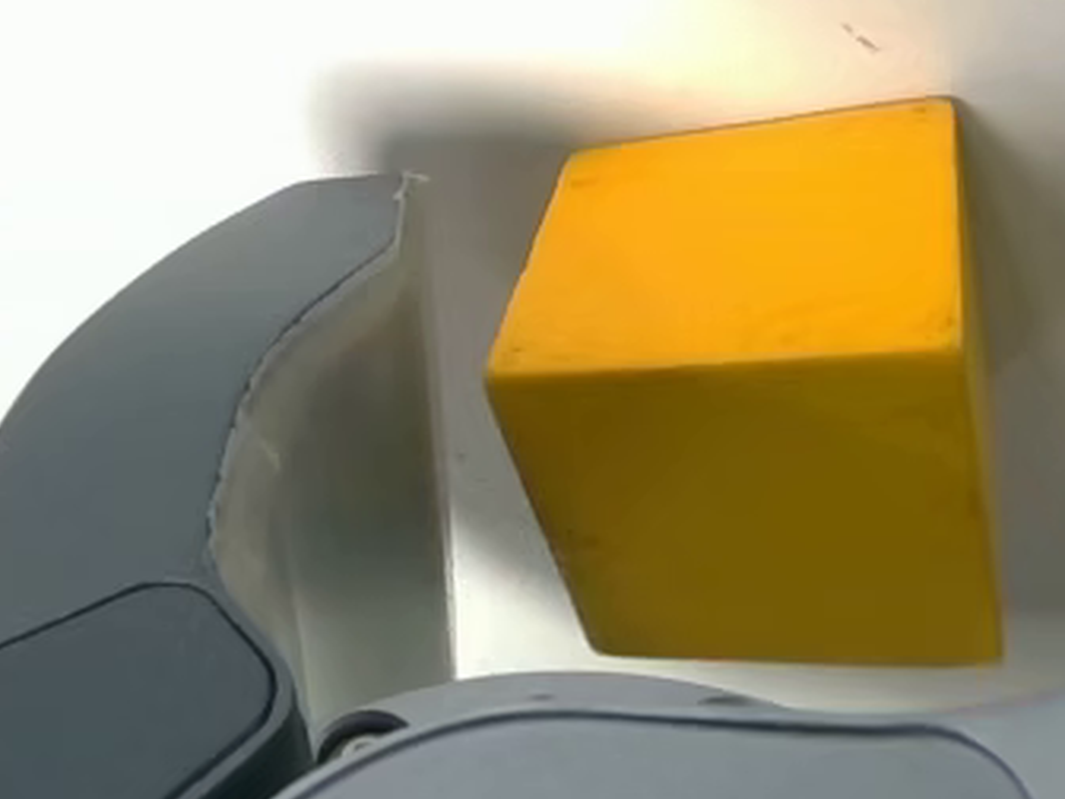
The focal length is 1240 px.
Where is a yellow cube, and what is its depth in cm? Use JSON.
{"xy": [740, 356], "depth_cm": 10.3}
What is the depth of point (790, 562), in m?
0.113
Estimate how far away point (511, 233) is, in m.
0.152
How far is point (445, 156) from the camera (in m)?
0.148
